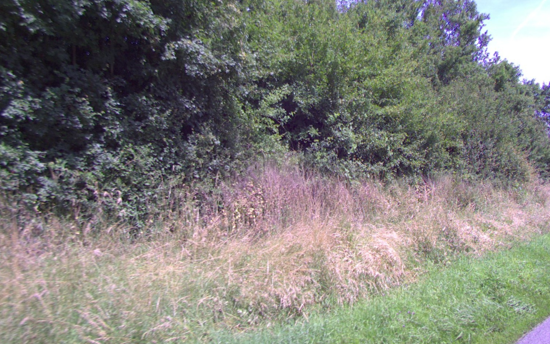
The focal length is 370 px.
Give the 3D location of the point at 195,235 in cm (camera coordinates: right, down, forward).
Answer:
(-125, 95, 578)

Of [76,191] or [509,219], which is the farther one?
[509,219]

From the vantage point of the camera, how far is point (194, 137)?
23.5ft

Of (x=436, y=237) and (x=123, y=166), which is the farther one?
(x=436, y=237)

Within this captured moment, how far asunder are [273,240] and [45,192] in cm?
384

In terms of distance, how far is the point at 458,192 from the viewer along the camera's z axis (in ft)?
44.4

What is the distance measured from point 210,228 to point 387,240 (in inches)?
127

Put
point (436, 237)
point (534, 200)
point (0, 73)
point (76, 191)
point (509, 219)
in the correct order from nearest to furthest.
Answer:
point (76, 191) < point (0, 73) < point (436, 237) < point (509, 219) < point (534, 200)

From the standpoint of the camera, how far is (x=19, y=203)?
534 centimetres

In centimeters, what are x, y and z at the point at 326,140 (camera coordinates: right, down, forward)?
(136, -79, 971)

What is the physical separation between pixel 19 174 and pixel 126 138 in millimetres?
1552

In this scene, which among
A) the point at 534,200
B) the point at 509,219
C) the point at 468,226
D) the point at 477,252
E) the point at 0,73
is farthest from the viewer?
the point at 534,200

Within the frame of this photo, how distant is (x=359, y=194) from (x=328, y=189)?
1.11m

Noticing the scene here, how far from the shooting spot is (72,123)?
18.5 feet

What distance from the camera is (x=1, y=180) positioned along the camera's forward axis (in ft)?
16.6

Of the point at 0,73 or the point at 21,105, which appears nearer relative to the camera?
the point at 21,105

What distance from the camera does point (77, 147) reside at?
6.24m

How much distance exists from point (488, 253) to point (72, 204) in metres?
8.05

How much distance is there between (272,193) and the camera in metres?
8.15

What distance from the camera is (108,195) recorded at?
6.01 m

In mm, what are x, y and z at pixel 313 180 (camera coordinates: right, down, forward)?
(911, 205, 8720)

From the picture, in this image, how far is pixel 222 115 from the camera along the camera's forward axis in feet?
30.3

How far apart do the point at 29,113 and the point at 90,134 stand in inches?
32.4
